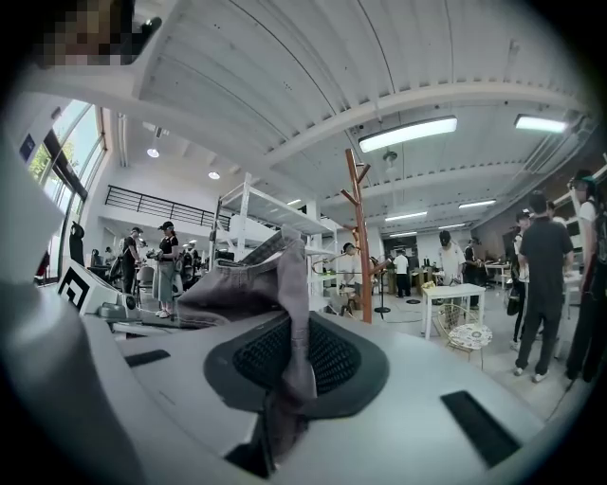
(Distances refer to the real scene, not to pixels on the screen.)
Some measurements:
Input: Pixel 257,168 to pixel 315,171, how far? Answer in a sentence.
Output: distance from pixel 257,168 to pixel 315,171 is roughly 1.08 m
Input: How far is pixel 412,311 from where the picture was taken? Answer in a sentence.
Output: Pixel 412,311 sits 2.75 m from the camera.
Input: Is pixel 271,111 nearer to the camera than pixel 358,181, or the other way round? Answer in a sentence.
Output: Of pixel 358,181 and pixel 271,111, the one in front from the camera's view is pixel 358,181.
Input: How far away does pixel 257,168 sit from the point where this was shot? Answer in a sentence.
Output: Pixel 257,168 has a depth from the camera of 2.11 m.
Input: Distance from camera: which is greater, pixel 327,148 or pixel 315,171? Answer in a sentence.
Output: Of pixel 327,148 and pixel 315,171, the more distant from the viewpoint is pixel 315,171.
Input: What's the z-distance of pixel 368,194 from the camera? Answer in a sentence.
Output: The range from the camera to pixel 368,194 is 3.01 m.
